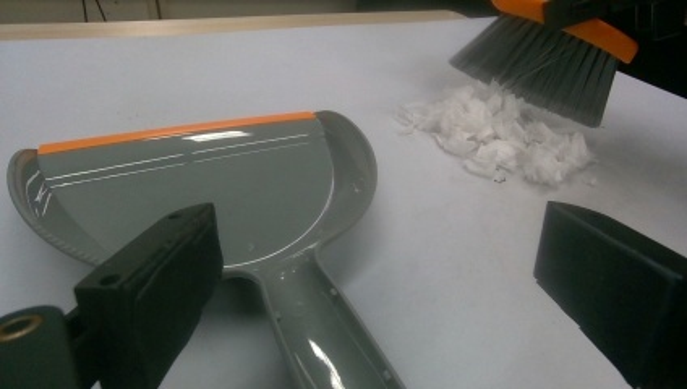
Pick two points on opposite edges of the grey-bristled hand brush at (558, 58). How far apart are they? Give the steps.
True span ≈ 10.7 cm
Edge pixels: (488, 27), (611, 82)
Span in the image = √((611 - 488)² + (82 - 27)²) = 135 px
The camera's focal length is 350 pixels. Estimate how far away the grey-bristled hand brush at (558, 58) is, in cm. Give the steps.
Distance = focal length × true span / span in the image = 350 × 10.7 / 135 = 27.7 cm
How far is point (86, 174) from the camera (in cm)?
19.3
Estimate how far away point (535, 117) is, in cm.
35.4
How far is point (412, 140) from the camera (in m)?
0.286
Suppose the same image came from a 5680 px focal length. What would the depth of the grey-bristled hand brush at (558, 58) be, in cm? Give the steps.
Distance = focal length × true span / span in the image = 5680 × 10.7 / 135 = 450.2 cm
